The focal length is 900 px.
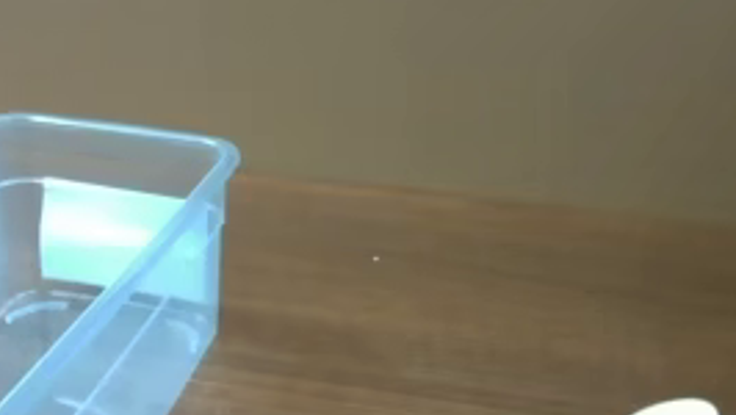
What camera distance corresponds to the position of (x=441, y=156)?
62.8 cm

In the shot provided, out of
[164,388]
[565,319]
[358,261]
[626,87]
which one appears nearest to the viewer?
[164,388]

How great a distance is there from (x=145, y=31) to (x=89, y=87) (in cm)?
6.2

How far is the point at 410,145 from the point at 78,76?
0.239m

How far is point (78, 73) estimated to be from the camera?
63.9 centimetres

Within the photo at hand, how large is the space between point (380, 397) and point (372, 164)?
248 millimetres

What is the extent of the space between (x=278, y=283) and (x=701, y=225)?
11.97 inches

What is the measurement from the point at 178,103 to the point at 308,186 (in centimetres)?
10.9

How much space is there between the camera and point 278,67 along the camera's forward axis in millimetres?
616

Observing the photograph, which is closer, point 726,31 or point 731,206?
point 726,31

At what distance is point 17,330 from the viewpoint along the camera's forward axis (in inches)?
17.88

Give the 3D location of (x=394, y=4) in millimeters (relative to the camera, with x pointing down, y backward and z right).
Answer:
(-132, -586, 18)

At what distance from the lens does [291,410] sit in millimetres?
409

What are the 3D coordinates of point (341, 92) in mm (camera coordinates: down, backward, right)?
(-79, -617, -17)

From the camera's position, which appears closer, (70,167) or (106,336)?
(106,336)

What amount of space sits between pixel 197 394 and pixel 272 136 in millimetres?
262

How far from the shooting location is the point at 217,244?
0.432 meters

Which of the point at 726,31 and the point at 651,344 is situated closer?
the point at 651,344

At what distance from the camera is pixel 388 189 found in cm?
63.6

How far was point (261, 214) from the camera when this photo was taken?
1.926 feet

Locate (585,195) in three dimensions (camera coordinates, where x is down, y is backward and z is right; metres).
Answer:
(-0.009, -0.625, 0.153)

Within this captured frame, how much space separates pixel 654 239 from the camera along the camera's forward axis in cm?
59.0

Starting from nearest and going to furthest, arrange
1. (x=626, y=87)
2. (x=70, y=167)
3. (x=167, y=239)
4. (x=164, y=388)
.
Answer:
(x=167, y=239) < (x=164, y=388) < (x=70, y=167) < (x=626, y=87)
